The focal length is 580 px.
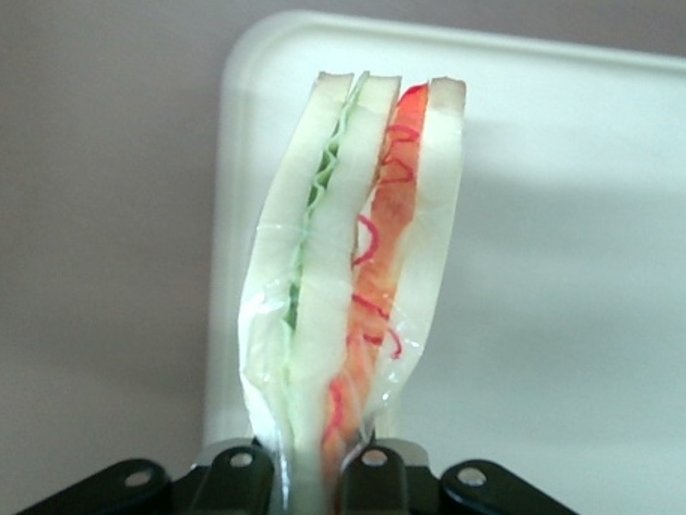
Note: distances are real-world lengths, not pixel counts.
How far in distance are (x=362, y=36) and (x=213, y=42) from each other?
0.064 metres

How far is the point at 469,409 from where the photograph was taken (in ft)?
0.954

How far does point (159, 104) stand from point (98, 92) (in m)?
0.028

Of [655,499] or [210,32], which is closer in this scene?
[210,32]

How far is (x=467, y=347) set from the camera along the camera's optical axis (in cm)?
28.1

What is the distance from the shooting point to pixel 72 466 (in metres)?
0.321

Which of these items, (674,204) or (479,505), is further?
(674,204)

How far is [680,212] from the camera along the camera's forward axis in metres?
0.252

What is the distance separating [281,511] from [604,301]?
204 millimetres

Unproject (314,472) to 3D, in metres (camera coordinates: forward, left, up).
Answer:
(0.116, 0.005, -0.042)

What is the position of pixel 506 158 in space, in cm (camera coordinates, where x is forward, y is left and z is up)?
(25.2, -7.2, 4.4)

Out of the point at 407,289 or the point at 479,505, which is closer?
the point at 479,505

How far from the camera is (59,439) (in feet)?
1.038

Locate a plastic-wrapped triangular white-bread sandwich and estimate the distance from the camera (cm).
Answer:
[352, 295], 13.1 cm

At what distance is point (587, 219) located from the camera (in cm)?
25.7

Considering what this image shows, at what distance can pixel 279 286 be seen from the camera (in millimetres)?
133

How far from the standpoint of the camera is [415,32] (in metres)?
0.239

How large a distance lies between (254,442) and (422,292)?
0.166ft
